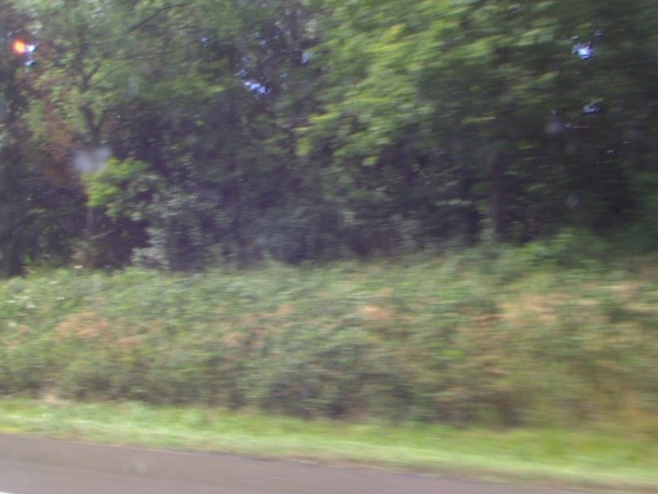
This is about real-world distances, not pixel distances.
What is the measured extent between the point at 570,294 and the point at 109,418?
25.7 feet

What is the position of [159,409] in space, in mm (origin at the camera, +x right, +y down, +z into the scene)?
(-2963, 2719, 13259)

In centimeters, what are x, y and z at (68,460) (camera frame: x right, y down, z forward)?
(-301, 237, 867)

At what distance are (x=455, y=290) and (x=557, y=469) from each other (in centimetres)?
484

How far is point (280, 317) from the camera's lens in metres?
13.6

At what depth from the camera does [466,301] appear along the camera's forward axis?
40.8 feet

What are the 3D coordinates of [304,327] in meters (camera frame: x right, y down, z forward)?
(-0.42, 1.31, 13.16)

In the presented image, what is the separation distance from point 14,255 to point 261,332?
15568mm

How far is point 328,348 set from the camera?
39.7 ft

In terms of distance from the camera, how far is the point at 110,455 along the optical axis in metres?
8.99

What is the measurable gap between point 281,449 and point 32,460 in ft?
9.67

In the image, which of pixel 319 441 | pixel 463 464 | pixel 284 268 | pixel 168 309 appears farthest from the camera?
pixel 284 268

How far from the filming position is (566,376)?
1089 cm

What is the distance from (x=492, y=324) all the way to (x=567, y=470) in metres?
4.44

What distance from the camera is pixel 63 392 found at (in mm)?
14846

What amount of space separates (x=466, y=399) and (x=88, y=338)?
8244 millimetres

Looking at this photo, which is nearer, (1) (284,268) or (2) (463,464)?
(2) (463,464)

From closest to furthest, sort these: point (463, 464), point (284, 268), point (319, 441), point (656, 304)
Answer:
point (463, 464)
point (319, 441)
point (656, 304)
point (284, 268)

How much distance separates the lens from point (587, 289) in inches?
466

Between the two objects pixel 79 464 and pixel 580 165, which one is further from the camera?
pixel 580 165

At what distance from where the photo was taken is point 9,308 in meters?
18.0

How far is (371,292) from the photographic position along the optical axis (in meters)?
13.8

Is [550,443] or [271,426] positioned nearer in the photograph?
[550,443]
